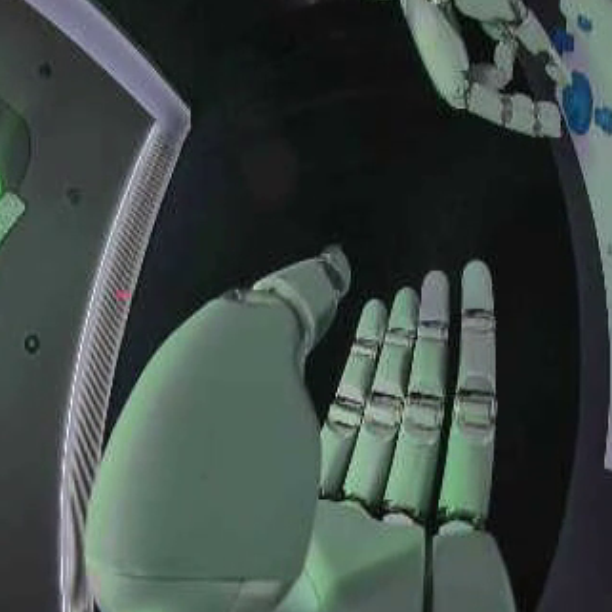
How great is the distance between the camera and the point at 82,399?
0.831 metres

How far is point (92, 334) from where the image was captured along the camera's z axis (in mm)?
909

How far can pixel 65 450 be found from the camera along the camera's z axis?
0.746 metres

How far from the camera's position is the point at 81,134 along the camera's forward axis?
0.920 metres

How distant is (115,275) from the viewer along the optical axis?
3.328ft

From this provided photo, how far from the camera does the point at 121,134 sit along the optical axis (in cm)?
111.1
